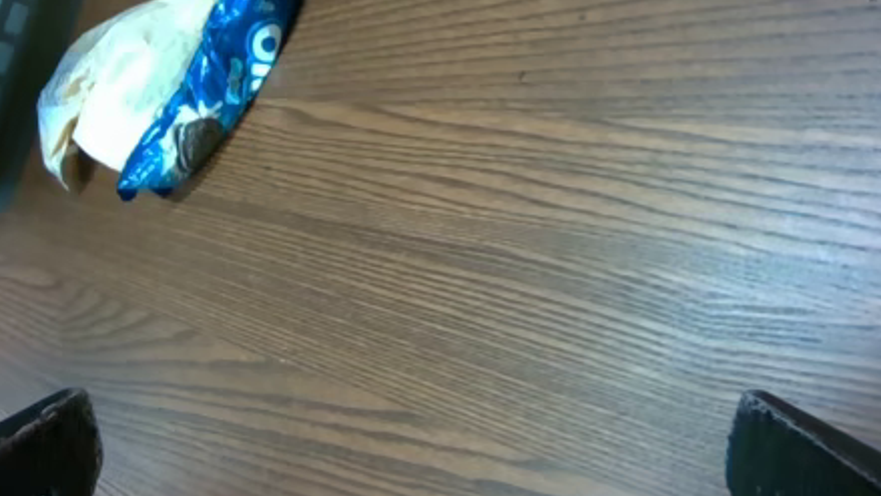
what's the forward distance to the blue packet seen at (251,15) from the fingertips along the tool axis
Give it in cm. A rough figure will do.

~36 centimeters

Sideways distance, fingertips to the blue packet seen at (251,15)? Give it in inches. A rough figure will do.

Left by 4 inches

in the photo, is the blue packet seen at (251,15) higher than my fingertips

Yes

